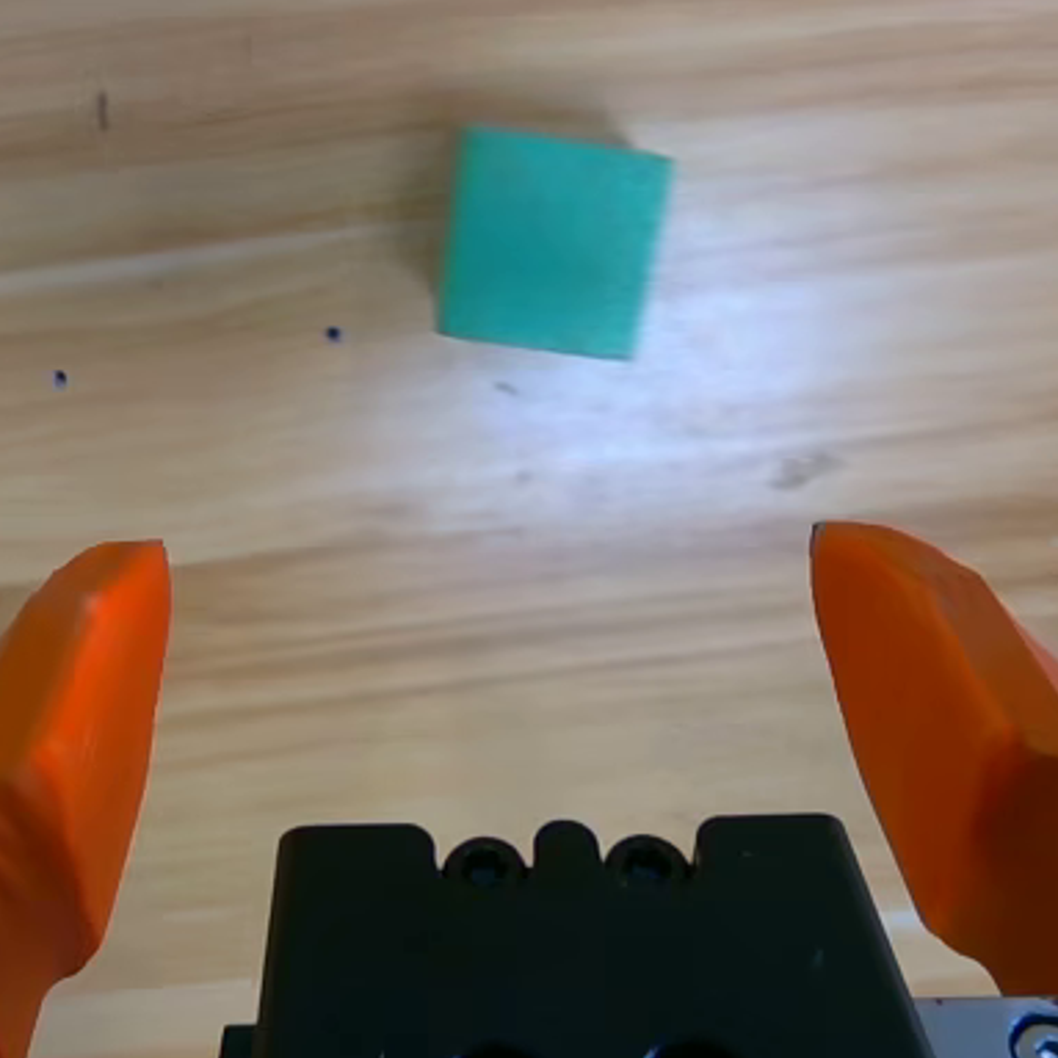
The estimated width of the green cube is 40 mm.
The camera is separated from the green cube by 209 mm.
